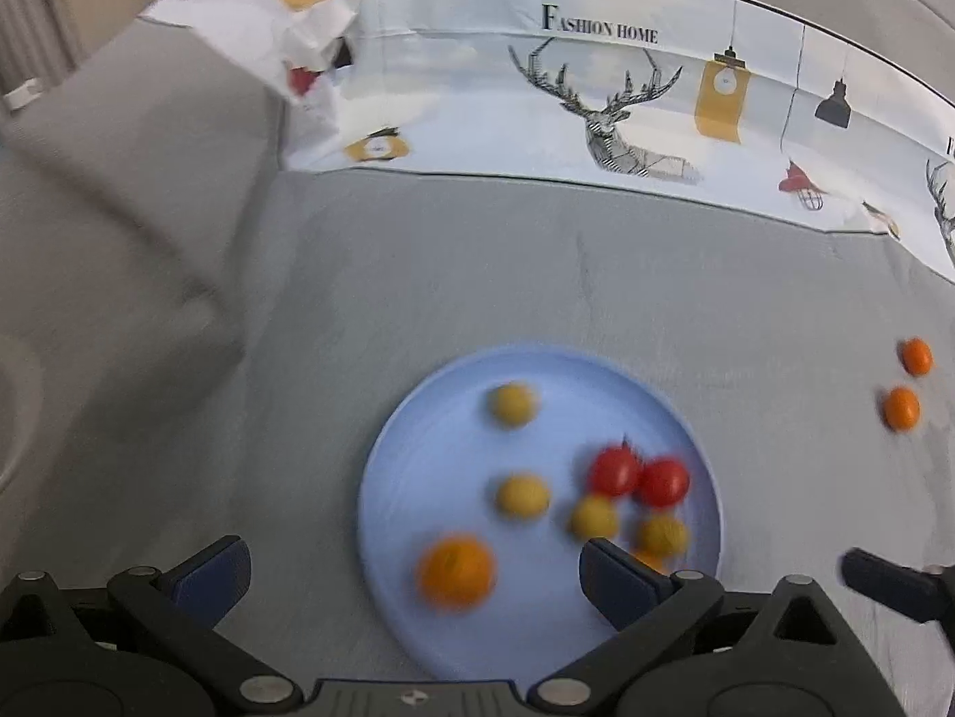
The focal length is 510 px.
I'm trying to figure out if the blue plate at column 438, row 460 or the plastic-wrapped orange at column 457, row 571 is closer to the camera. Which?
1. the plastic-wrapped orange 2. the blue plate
1
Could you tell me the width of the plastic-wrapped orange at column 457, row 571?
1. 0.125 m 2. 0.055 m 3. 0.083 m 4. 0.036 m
4
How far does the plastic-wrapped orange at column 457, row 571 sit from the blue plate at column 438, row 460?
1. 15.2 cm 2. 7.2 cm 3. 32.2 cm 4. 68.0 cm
2
